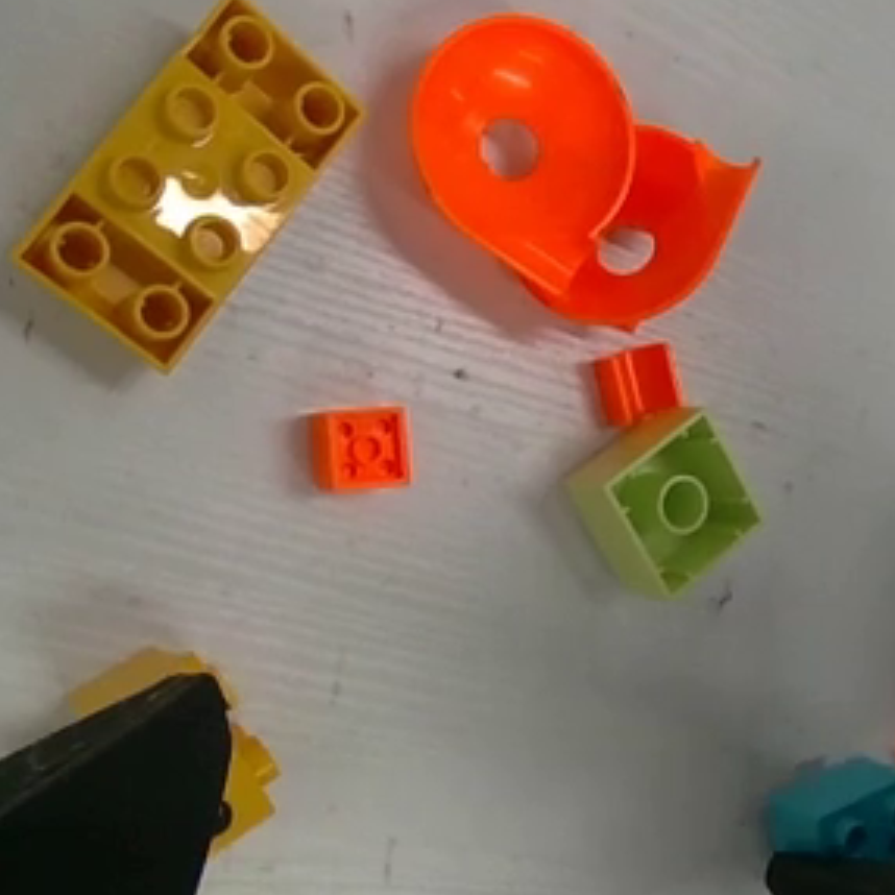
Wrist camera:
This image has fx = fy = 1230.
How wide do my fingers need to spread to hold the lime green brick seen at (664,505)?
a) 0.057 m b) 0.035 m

b

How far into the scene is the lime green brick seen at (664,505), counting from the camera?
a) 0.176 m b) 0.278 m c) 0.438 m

b

